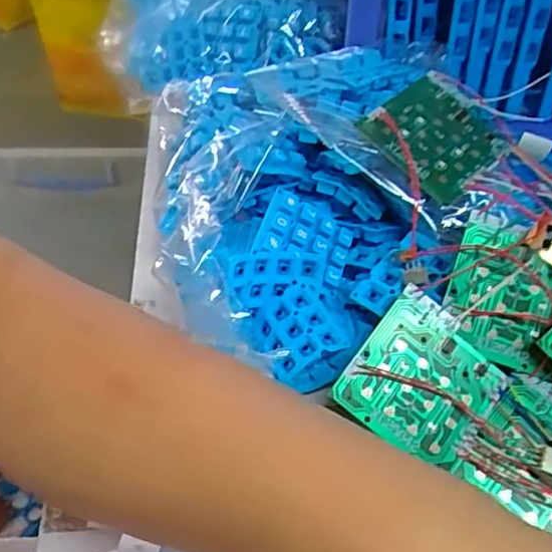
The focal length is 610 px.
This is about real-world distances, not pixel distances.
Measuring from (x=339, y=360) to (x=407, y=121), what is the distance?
148mm

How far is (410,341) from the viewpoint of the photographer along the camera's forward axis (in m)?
0.31

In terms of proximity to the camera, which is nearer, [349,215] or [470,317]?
[470,317]

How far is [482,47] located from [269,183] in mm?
204

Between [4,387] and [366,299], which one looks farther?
[366,299]

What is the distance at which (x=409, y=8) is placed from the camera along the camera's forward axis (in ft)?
1.50

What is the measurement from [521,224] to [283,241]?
0.13 metres

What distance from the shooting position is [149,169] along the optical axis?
1.508 feet

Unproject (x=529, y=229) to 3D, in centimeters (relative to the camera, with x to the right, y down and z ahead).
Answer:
(13.4, -2.5, 32.3)

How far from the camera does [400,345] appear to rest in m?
0.31

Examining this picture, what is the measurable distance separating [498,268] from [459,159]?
0.233 ft

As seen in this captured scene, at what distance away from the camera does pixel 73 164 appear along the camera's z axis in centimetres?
100.7

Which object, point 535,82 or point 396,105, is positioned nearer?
point 396,105

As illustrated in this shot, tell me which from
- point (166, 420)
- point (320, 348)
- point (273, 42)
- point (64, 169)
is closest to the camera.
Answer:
point (166, 420)

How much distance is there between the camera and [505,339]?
12.69 inches

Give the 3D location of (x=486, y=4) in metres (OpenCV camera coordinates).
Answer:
(0.153, -0.197, 0.449)

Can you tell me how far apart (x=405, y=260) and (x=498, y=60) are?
0.23 meters

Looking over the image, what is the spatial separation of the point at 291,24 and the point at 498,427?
1.155 ft

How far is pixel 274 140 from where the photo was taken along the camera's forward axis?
386 millimetres

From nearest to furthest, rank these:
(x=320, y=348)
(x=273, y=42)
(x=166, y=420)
1. (x=166, y=420)
2. (x=320, y=348)
3. (x=273, y=42)

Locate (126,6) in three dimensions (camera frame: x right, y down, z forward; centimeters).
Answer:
(-14.5, -26.2, 59.9)

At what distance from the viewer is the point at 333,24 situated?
0.50m

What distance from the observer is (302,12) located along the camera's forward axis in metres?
0.49
